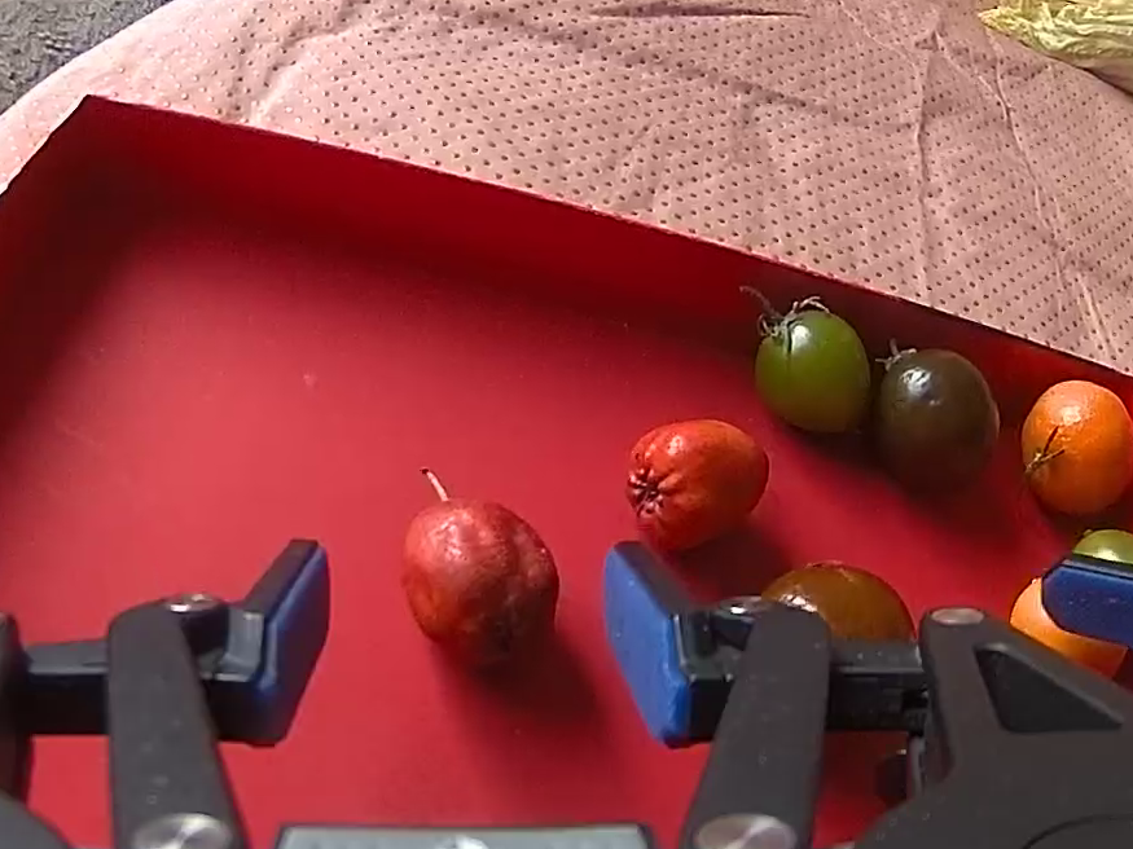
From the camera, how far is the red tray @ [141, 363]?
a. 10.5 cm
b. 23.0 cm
b
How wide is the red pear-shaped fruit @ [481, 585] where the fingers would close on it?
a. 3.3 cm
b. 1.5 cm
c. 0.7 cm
a
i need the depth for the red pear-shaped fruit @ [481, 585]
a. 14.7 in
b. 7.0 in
b
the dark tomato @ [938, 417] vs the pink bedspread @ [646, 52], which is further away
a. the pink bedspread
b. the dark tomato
a
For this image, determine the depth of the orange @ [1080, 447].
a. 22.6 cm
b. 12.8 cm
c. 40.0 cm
a
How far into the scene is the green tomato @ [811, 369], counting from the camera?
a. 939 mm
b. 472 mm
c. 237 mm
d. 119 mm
c
